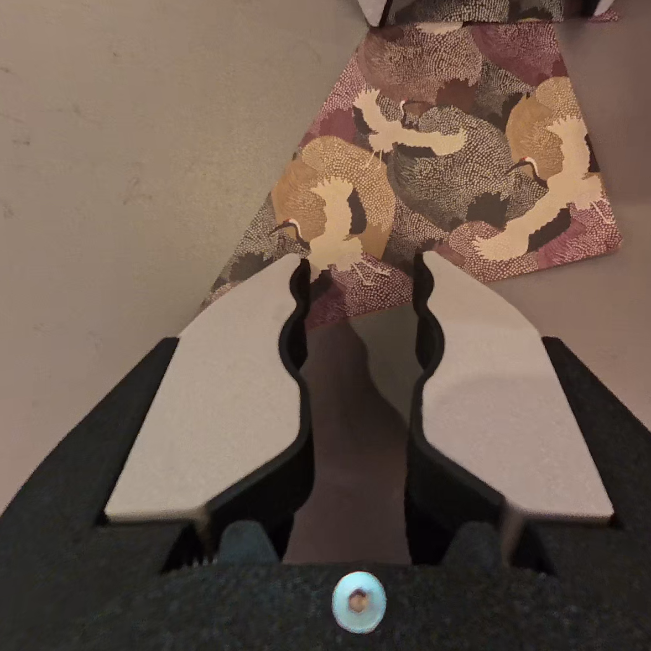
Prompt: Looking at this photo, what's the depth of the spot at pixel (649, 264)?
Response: 13.4 cm

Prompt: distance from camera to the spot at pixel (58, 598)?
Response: 5.9 cm

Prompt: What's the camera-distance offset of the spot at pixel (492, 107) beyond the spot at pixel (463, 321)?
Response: 4.4 cm

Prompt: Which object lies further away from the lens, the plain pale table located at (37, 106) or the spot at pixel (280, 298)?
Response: the plain pale table located at (37, 106)

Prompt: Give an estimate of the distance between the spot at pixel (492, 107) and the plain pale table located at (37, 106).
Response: 15.5 cm

